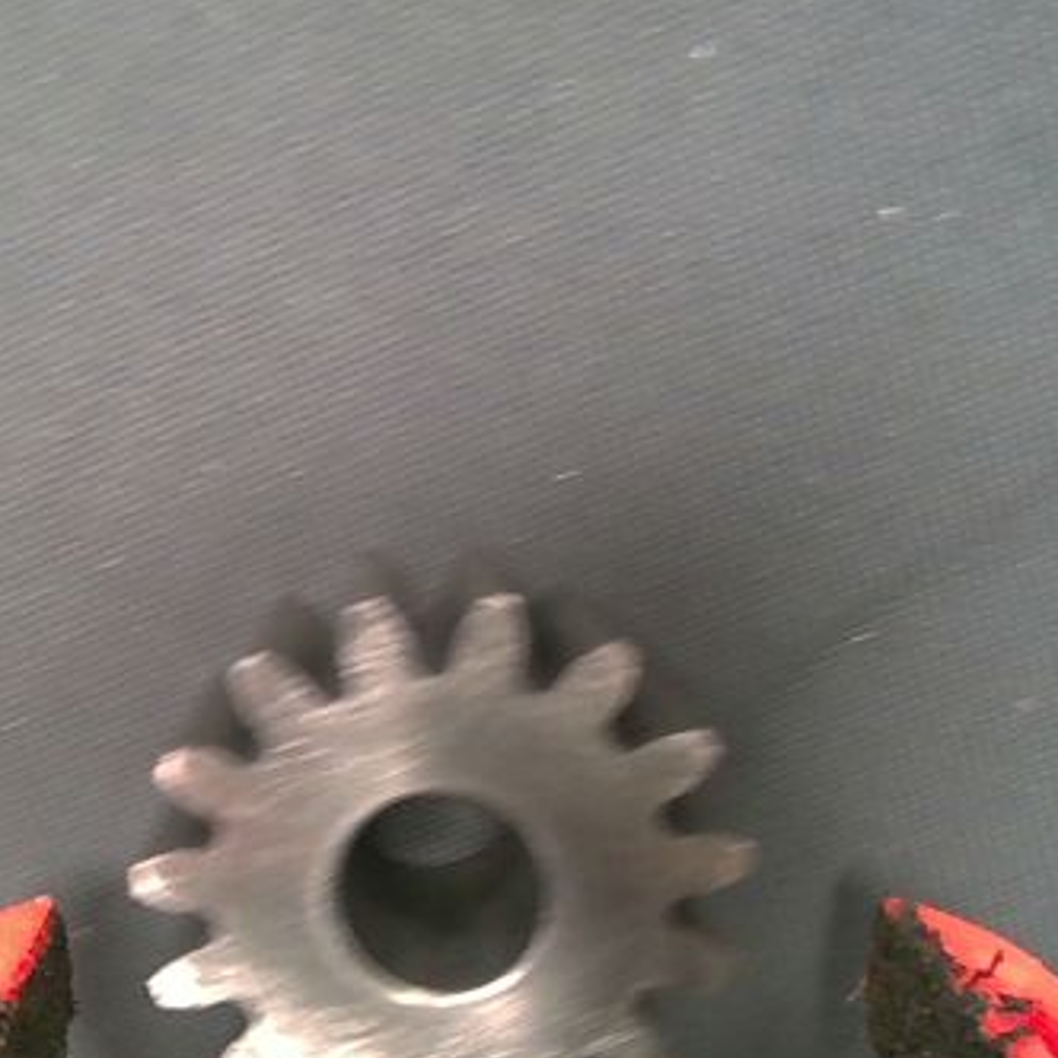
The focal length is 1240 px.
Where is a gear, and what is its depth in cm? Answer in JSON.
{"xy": [406, 731], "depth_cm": 9.4}
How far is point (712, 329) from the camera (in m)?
0.099
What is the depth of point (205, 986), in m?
0.097
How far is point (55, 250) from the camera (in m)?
0.099
